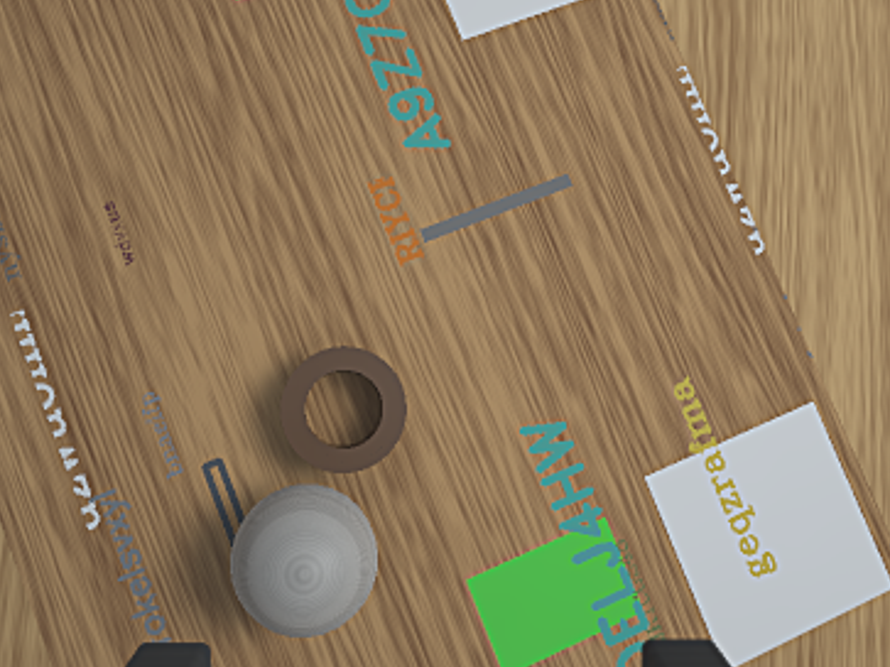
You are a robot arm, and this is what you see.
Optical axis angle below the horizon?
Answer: about 81 deg
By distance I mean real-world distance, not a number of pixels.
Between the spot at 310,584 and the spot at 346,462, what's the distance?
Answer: about 2 inches
